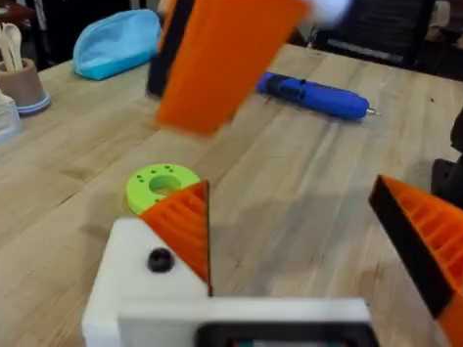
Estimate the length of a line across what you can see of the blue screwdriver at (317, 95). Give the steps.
Real span: about 4.2 cm
Opposite edges: (314, 109), (320, 85)
Apparent span = sqrt((320 - 314)^2 + (109 - 85)^2) = 25 px
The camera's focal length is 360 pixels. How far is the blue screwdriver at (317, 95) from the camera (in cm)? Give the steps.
Distance from the camera = focal length * real span / apparent span = 360 * 4.2 / 25 = 60.5 cm
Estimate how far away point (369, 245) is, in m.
0.39
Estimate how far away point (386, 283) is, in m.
0.35
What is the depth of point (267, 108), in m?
0.63
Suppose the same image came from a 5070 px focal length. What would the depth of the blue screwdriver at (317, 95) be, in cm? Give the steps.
Distance from the camera = focal length * real span / apparent span = 5070 * 4.2 / 25 = 851.8 cm
